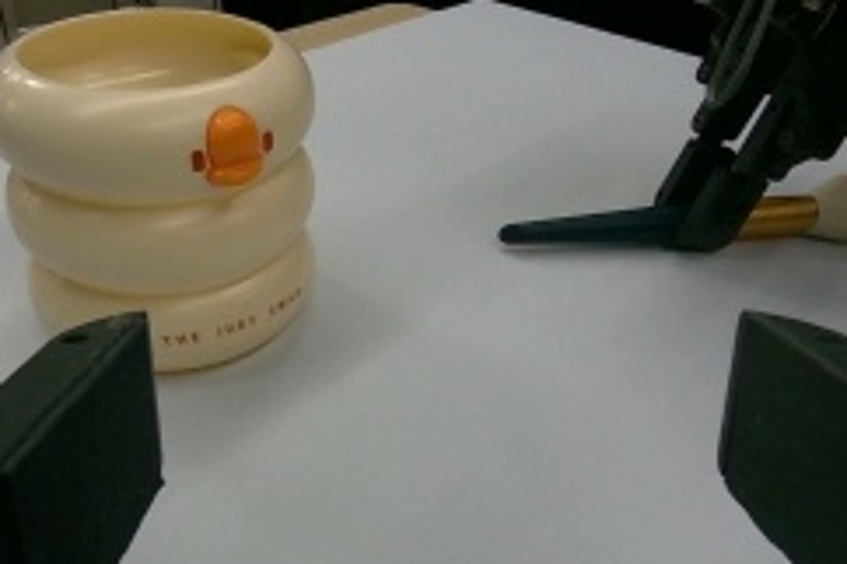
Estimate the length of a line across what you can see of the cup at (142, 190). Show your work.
Actual span ≈ 9.6 cm
Edge pixels: (8, 190), (313, 190)
Span in the image = 313 - 8 = 305 px
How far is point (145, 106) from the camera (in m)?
0.21
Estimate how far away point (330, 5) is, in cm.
133.8
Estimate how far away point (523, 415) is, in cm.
25.7
